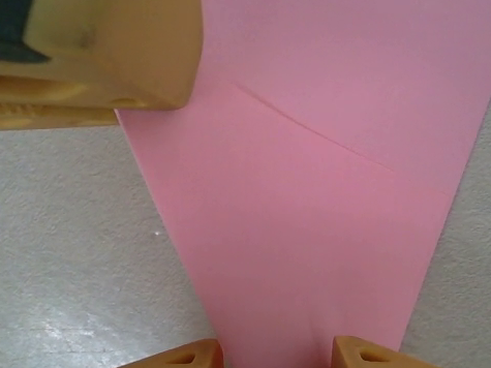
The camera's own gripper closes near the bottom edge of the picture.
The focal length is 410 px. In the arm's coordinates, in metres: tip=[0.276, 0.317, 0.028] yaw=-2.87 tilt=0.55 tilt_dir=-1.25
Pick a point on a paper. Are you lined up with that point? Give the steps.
Paper: pixel (330, 171)
Spot straight below the gripper: (280, 342)
Offset right in the picture ≈ 0.013 m
Offset up in the picture ≈ 0.045 m
Picture right, in the arm's axes = (cos(yaw), sin(yaw)) = (cos(-2.87), sin(-2.87)) = (-0.963, -0.268)
Picture up, in the arm's axes = (-sin(yaw), cos(yaw)) = (0.268, -0.963)
Move = offset right * picture right + offset up * picture up = 0.013 * (-0.963, -0.268) + 0.045 * (0.268, -0.963) = (0.000, -0.047) m
Target = tip + move = (0.276, 0.317) + (0.000, -0.047) = (0.276, 0.270) m
Distance to move = sqrt(0.000^2 + (-0.047)^2) = 0.047 m
Lined up (within 0.02 m)? 0.047 >= 0.02, so no
